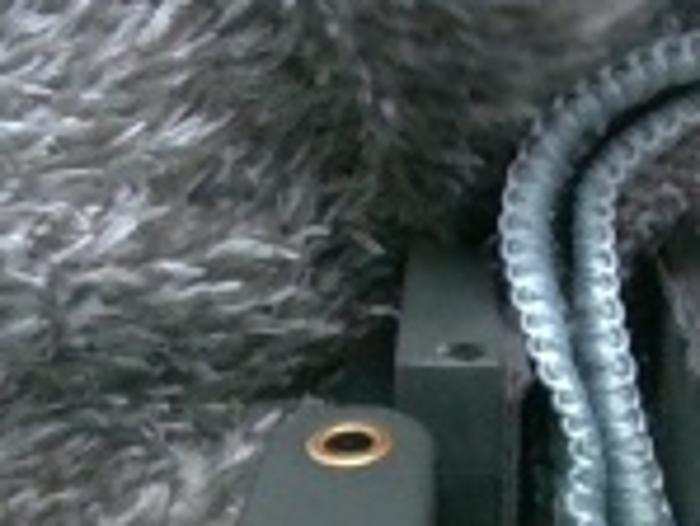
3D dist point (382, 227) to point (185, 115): 24 mm
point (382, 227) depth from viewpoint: 115 mm
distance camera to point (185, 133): 113 mm
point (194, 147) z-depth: 113 mm
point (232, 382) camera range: 118 mm
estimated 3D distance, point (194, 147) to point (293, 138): 10 mm
